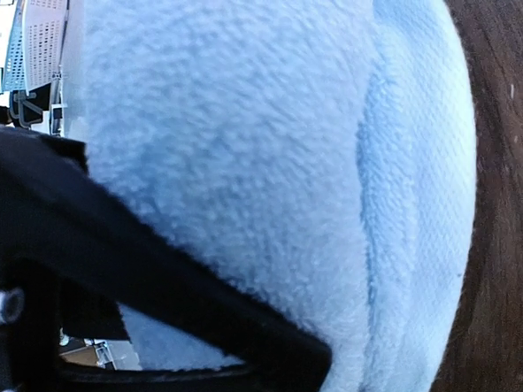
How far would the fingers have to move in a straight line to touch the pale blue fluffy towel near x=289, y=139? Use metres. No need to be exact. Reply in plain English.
The gap between the jaw tips and the pale blue fluffy towel near x=289, y=139 is about 0.08 m.
